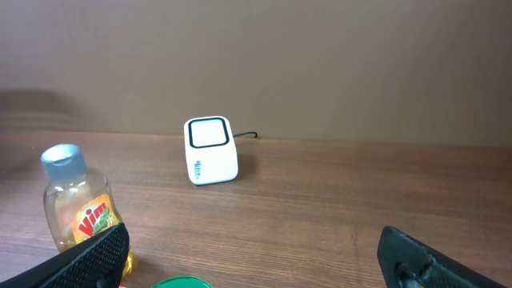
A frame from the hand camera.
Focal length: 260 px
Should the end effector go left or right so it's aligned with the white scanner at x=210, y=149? Left.
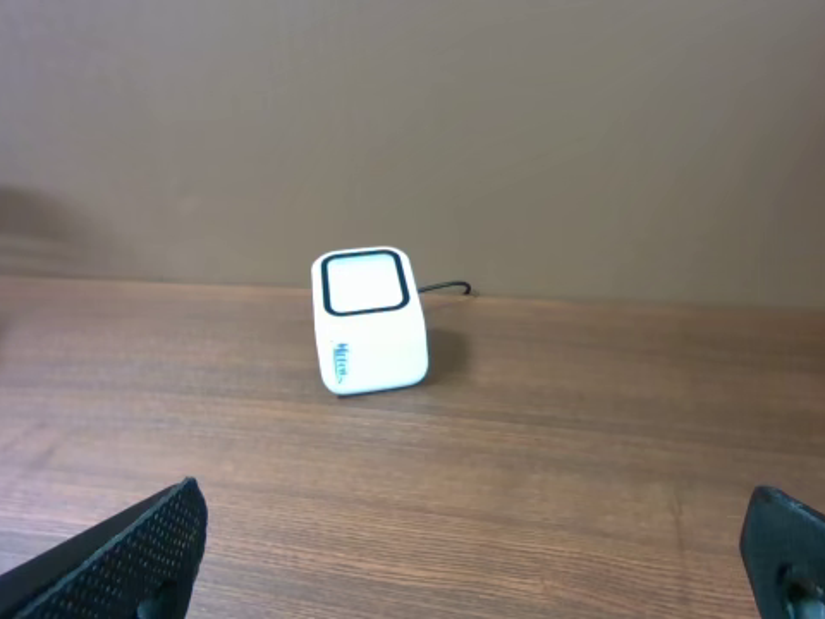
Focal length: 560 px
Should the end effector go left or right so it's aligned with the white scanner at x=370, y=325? Left.
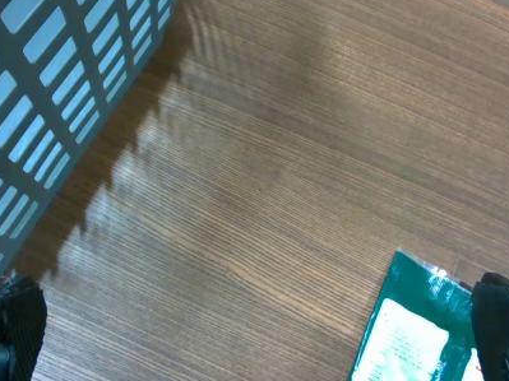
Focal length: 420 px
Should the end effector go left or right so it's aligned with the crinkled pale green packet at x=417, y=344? Right.
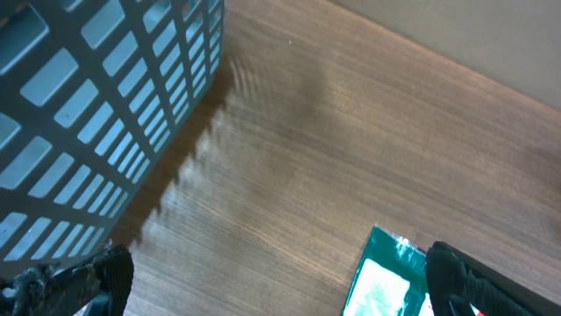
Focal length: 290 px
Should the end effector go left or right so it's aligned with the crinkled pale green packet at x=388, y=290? Right.
